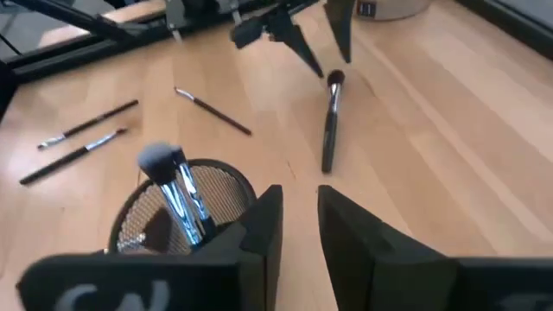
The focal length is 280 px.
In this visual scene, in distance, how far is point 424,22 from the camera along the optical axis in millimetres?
381

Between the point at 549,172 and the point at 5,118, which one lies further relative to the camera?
the point at 5,118

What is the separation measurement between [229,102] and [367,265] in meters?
0.326

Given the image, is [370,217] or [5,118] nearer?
[370,217]

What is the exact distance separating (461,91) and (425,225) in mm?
168

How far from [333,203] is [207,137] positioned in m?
0.269

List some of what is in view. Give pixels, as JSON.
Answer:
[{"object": "black mesh cup", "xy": [226, 192]}]

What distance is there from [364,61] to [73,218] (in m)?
0.394

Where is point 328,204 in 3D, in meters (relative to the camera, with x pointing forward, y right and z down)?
(0.089, 0.017, 0.015)

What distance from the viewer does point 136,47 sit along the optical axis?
0.484 meters

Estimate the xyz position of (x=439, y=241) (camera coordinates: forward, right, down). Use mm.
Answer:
(222, 131, 68)

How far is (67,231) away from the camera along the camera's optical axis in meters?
0.297

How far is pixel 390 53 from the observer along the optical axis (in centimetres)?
35.9

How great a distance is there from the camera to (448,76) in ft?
1.045

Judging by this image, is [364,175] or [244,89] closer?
[364,175]

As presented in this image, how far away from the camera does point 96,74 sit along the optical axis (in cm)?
46.2

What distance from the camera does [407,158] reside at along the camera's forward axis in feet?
0.884

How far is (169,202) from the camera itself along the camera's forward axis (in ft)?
0.577
